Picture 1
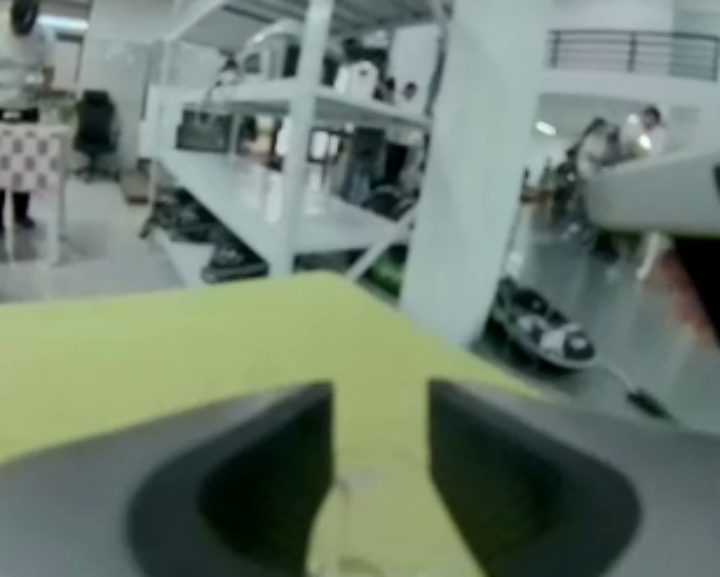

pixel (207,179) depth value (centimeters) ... 151.8
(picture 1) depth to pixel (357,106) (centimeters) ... 84.6
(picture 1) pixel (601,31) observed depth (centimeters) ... 431.7
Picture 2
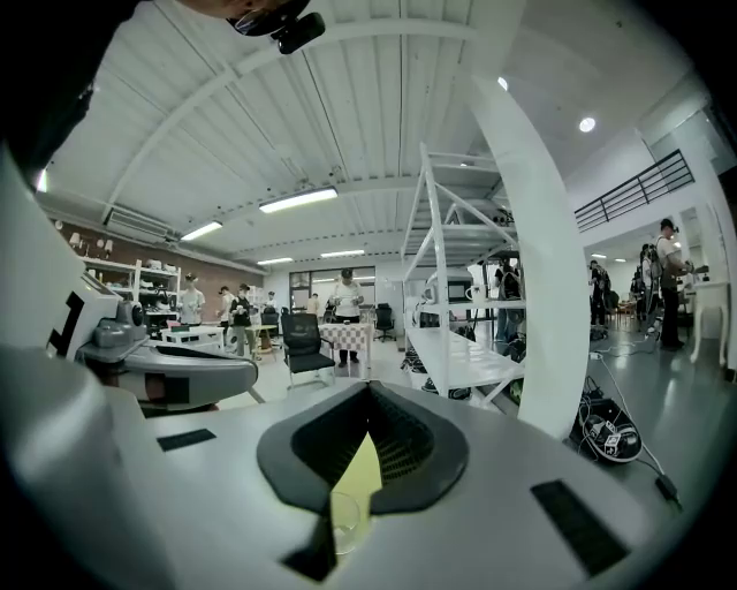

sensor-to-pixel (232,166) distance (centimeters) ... 156.7
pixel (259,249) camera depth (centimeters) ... 434.4
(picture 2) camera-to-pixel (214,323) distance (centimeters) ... 369.6
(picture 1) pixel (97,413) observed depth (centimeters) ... 28.5
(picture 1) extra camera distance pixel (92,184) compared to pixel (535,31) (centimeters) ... 264.2
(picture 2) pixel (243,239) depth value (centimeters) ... 369.5
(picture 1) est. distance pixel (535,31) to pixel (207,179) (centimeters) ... 146.0
